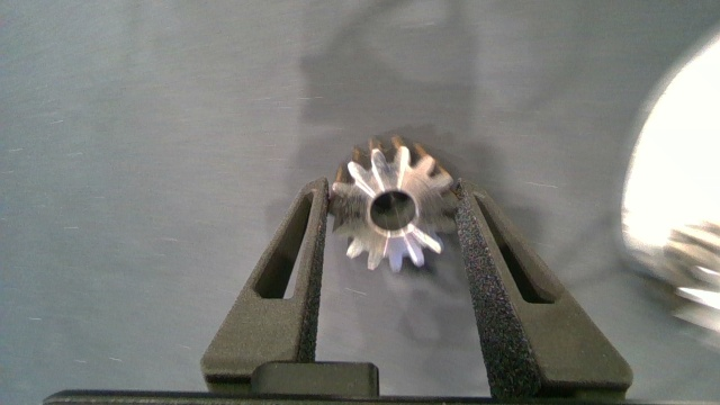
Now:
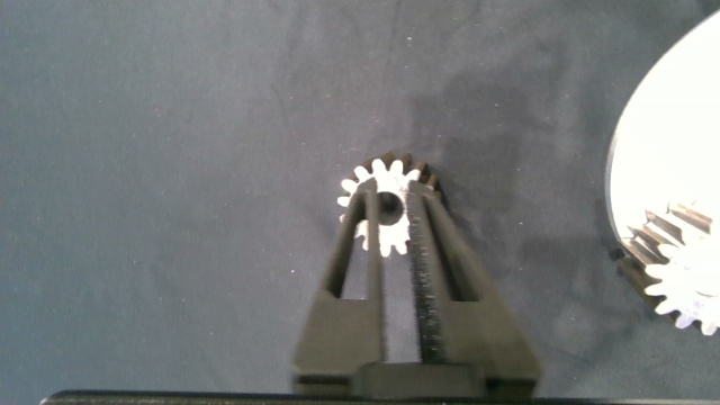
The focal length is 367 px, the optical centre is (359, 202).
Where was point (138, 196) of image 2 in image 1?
[32, 231]
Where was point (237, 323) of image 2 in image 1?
[194, 375]
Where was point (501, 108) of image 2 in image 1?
[518, 111]
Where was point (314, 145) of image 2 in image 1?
[288, 158]
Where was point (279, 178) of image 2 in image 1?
[241, 200]
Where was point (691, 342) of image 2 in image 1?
[687, 342]
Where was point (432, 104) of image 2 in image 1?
[439, 106]
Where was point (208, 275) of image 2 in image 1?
[149, 323]
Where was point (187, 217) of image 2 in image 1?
[111, 255]
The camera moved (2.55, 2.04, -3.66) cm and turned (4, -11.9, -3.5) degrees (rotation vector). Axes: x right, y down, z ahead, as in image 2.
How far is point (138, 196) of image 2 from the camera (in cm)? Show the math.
Same point in image 1: (32, 231)
Lens distortion: small
Without the rotation = (32, 231) rotated by (-4, 11.9, 3.5) degrees = (146, 236)
Disparity in y = 236 - 196 = 40 px
Pixels from centre = 236 - 202 = 34 px
Depth = (focal length * move down - pixels from centre * move ahead) / disparity = (367 * 2.04 - 34 * (-3.66)) / 40 = (748.68 - (-124.44)) / 40 = 873.12 / 40 = 21.8 cm
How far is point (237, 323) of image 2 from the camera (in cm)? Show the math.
Same point in image 1: (194, 375)
Lens distortion: small
Without the rotation = (194, 375) rotated by (-4, 11.9, 3.5) degrees = (265, 386)
Disparity in y = 386 - 323 = 63 px
Pixels from centre = 386 - 202 = 184 px
Depth = (focal length * move down - pixels from centre * move ahead) / disparity = (367 * 2.04 - 184 * (-3.66)) / 63 = (748.68 - (-673.44)) / 63 = 1422.12 / 63 = 22.6 cm
